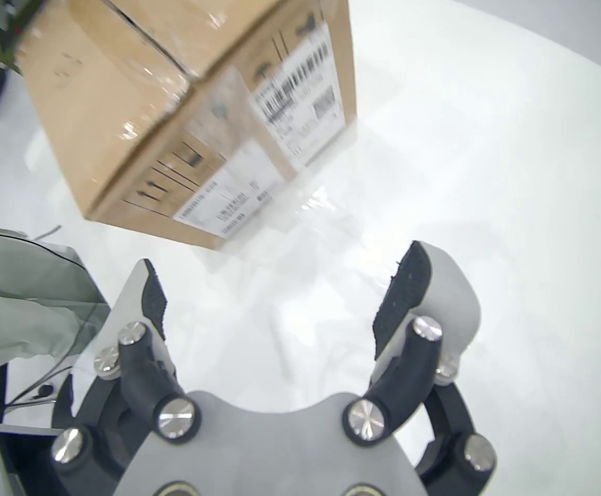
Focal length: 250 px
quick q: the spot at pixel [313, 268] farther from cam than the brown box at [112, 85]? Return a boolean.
True
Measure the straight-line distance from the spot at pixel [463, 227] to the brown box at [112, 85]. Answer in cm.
I'd say 31.8 cm.
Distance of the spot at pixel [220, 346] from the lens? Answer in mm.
I'd say 292 mm.
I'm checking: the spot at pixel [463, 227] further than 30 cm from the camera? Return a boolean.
False
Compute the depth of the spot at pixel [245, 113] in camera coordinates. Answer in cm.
Approximately 18.5 cm.
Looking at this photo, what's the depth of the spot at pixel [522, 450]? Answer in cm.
Estimated at 20.6 cm.
